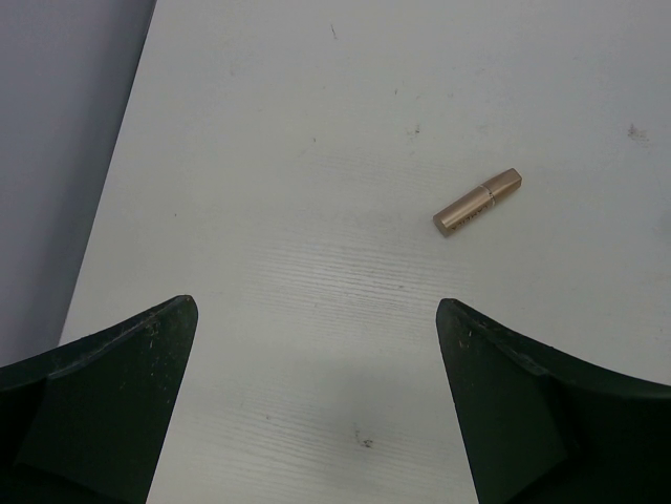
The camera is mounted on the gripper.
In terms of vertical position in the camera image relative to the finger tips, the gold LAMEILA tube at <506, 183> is further up.
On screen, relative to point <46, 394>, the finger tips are higher.
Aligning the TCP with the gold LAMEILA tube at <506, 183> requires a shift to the right.
